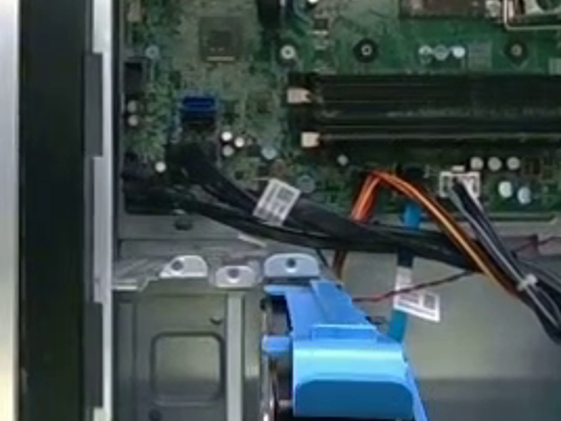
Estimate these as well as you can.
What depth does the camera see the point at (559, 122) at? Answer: 15.7 in or so.
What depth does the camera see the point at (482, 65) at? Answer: 16.1 in or so.
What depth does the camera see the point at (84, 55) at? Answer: 9.9 in or so.
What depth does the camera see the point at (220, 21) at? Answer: 15.9 in or so.
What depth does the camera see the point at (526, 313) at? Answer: 17.0 in or so.
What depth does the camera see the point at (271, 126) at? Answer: 16.0 in or so.
